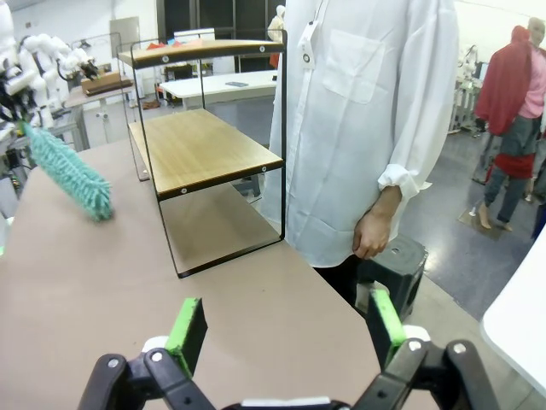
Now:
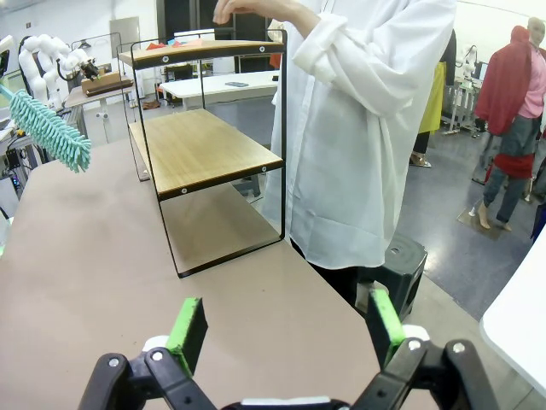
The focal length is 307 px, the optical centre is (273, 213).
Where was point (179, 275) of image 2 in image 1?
[179, 275]
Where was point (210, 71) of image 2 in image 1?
[210, 71]
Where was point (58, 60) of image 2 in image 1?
[58, 60]
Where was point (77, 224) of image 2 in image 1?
[76, 224]
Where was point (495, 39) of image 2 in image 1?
[495, 39]
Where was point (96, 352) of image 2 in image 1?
[96, 353]
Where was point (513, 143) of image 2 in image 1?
[513, 143]
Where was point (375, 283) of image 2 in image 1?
[376, 283]
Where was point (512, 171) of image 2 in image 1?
[512, 171]
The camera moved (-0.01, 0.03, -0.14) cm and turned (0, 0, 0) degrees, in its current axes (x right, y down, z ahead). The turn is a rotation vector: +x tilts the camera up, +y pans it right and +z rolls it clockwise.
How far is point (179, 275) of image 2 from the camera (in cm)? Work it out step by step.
In image 1: (179, 275)
Lens distortion: small
Corrected for the turn = (179, 275) rotated by (0, 0, 0) degrees = (179, 275)
Shift in x = 179 − 179 = 0 px, too small to triangulate
Depth by eye ≈ 49.1 cm
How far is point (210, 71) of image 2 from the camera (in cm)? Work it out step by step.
In image 1: (210, 71)
Lens distortion: too large to triangulate
Depth by eye ≈ 523.8 cm
